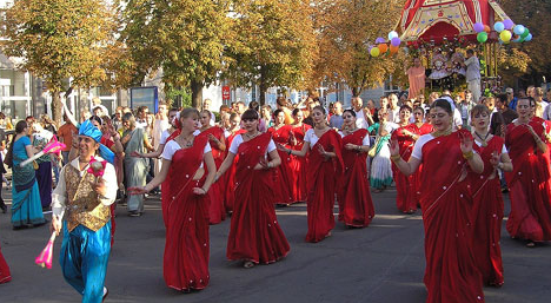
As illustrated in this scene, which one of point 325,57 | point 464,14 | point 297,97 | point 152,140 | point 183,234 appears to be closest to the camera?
point 183,234

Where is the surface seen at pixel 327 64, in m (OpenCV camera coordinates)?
(2.41, -4.01, 32.57)

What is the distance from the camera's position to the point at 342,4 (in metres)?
34.1

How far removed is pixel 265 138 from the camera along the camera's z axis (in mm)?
8670

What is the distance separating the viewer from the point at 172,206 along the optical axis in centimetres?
744

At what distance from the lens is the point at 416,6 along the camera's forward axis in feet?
75.1

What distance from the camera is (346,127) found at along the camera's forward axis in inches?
433

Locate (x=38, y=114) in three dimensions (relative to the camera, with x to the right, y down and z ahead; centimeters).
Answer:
(-1203, -185, 3590)

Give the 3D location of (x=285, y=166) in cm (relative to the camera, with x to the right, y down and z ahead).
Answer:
(20, 30, 1397)

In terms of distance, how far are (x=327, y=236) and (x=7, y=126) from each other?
19628 millimetres

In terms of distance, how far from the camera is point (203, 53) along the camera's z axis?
25.0m

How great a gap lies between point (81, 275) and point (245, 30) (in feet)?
70.2

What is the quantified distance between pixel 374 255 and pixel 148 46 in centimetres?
1770

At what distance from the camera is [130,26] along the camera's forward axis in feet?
82.4

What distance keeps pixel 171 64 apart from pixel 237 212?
17.6 metres

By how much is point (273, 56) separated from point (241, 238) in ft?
62.8

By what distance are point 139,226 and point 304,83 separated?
62.8ft

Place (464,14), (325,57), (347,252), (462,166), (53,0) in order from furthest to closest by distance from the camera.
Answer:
1. (325,57)
2. (53,0)
3. (464,14)
4. (347,252)
5. (462,166)

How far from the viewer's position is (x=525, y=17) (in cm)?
4564

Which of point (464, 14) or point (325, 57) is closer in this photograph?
point (464, 14)

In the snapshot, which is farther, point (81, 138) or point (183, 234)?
point (183, 234)

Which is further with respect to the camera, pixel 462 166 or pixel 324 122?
pixel 324 122

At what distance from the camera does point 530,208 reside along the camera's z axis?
9055mm
